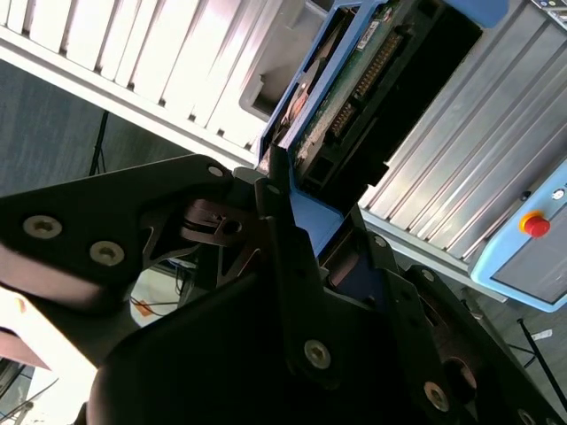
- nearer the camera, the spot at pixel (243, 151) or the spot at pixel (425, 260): The spot at pixel (243, 151)
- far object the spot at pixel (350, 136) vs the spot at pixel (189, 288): The spot at pixel (189, 288)
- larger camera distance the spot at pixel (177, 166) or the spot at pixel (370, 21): The spot at pixel (370, 21)
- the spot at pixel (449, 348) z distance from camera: 10.4 cm
